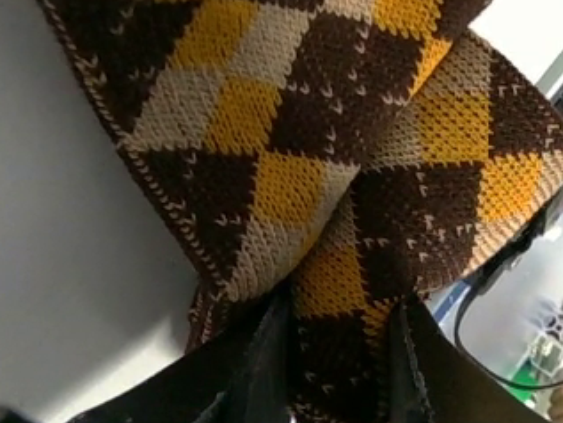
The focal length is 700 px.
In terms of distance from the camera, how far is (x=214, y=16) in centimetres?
9.1

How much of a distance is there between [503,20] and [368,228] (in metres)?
0.089

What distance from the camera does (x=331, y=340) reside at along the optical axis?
0.127m

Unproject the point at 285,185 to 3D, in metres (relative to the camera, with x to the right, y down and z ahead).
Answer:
(0.001, -0.004, 0.114)

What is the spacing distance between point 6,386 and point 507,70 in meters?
0.100

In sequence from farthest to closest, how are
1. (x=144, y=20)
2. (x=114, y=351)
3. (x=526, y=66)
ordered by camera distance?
(x=526, y=66) → (x=114, y=351) → (x=144, y=20)

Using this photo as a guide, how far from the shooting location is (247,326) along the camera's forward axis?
0.113 m

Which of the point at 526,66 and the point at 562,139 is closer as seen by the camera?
the point at 562,139

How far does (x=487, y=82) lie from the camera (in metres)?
0.123

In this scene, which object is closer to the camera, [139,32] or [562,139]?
[139,32]

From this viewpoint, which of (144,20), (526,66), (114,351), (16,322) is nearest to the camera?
(144,20)

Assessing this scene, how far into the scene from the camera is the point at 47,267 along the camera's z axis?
10.7 centimetres

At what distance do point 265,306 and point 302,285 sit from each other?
0.034ft

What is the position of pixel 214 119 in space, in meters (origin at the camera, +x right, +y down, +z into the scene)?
(-0.009, -0.013, 0.102)

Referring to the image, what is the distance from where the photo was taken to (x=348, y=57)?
4.36 inches

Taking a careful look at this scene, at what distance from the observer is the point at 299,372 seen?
0.093 meters

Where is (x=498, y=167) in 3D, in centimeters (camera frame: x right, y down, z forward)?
(4.0, -0.8, 12.5)

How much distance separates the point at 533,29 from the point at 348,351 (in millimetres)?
130

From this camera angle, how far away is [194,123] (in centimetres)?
10.0

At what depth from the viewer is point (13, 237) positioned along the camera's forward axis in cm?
9.9

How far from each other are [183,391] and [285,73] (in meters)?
0.048

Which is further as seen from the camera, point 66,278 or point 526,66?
point 526,66
